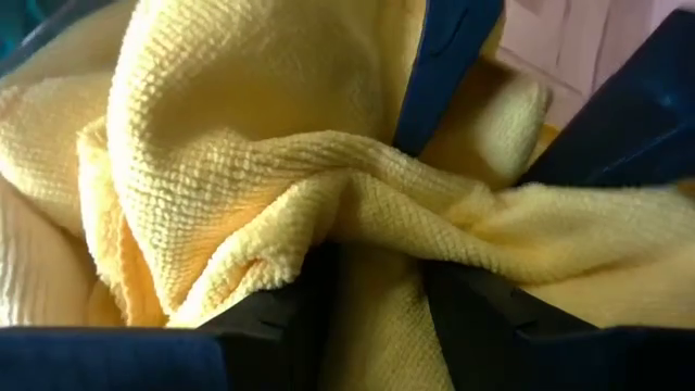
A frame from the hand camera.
Can the camera see the top yellow towel right now? Return a boolean. true
